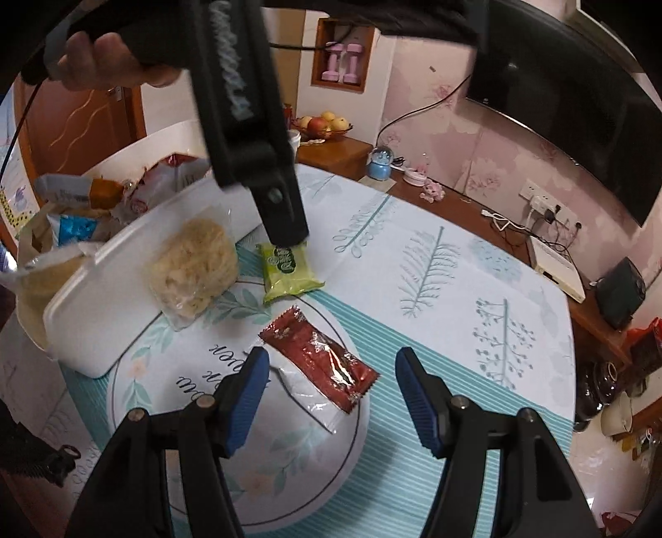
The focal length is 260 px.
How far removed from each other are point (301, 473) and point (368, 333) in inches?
4.52

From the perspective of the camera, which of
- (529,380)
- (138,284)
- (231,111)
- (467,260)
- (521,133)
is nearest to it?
(231,111)

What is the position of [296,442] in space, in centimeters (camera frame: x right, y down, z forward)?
(-2.2, 9.9, 13.6)

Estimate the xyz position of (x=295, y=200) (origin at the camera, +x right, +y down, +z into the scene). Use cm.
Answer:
(-1.2, -2.7, 7.7)

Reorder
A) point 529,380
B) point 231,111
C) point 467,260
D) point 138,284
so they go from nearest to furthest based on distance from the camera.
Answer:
point 231,111, point 138,284, point 529,380, point 467,260

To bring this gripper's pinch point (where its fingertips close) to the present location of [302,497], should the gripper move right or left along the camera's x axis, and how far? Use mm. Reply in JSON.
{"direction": "left", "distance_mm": 19}

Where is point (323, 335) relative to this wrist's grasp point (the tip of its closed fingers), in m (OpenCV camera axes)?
(-0.007, -0.001, 0.047)

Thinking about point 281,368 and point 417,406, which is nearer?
point 417,406

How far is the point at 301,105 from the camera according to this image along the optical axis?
41.38 inches

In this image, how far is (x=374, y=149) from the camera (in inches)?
37.41

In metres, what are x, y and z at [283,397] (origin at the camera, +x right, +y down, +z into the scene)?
(-0.033, 0.075, 0.155)

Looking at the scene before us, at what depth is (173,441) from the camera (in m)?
0.059

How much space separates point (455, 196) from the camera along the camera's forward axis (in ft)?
3.384

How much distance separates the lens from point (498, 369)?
17.9cm

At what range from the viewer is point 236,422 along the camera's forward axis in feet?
0.228

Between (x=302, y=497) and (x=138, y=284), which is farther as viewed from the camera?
(x=138, y=284)

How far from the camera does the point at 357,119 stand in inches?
39.11

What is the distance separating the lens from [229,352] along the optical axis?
170mm

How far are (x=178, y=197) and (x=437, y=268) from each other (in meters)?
0.245

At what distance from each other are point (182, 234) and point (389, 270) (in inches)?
7.31

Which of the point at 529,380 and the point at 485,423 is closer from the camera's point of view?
the point at 485,423

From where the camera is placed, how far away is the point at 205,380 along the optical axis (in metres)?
0.153

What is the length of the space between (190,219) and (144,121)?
73.53 inches

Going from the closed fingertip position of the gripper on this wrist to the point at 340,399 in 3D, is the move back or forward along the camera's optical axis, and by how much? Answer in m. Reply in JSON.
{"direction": "forward", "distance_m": 0.024}

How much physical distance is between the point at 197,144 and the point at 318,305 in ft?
1.092

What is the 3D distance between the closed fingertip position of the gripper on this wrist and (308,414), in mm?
55

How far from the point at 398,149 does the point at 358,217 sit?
103.9cm
